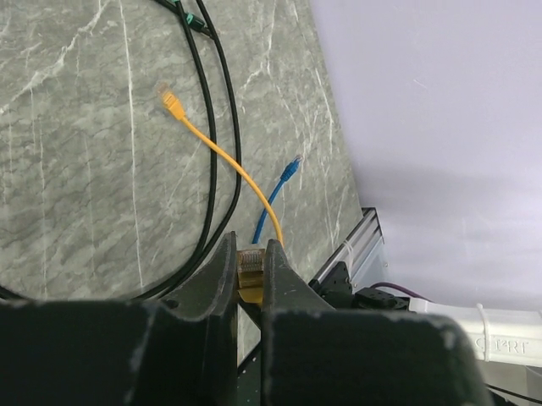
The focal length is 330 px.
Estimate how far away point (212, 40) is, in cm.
39.4
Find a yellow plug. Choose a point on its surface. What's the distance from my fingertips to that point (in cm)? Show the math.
Where the fingertips would meet: pixel (256, 244), depth ≈ 14.9 cm
Yellow plug: pixel (170, 101), depth ≈ 34.3 cm
Forward = object depth - fingertip depth = 34.3 - 14.9 = 19.4 cm
Right of the fingertips ≈ -9.7 cm
Down from the fingertips ≈ -12.6 cm
Total distance = √(forward² + right² + down²) = √(19.4² + (-9.7)² + (-12.6)²) = 25.1 cm
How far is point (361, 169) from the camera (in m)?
0.711
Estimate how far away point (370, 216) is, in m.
0.714
